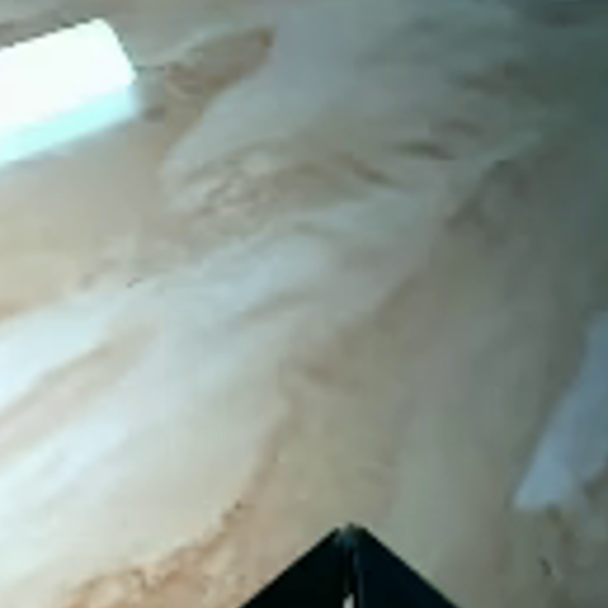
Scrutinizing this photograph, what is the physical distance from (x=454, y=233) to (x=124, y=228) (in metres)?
0.175

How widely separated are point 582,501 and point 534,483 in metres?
0.030

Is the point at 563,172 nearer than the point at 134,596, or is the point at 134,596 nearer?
the point at 134,596

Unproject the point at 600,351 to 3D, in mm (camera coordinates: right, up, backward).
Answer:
(160, -25, -607)

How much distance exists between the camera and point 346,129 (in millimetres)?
586

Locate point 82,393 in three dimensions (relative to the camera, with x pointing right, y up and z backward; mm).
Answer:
(-94, -38, -480)

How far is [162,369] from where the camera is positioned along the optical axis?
0.499 m

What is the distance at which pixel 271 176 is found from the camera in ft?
1.828

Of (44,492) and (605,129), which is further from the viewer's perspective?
(605,129)

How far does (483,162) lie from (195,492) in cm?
24.8

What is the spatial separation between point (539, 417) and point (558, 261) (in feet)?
0.297

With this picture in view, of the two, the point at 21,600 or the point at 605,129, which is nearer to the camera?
the point at 21,600

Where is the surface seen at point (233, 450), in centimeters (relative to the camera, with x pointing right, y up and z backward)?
(-3.1, -6.5, -50.0)

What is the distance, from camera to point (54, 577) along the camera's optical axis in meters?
0.450

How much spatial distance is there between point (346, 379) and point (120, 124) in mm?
158

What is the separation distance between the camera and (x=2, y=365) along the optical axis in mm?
471

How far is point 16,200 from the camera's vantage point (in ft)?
1.639

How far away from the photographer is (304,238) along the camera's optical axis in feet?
1.809

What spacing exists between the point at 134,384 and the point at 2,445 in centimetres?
6.3

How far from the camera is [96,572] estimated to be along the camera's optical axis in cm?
45.8

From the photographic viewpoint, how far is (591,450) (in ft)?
1.917
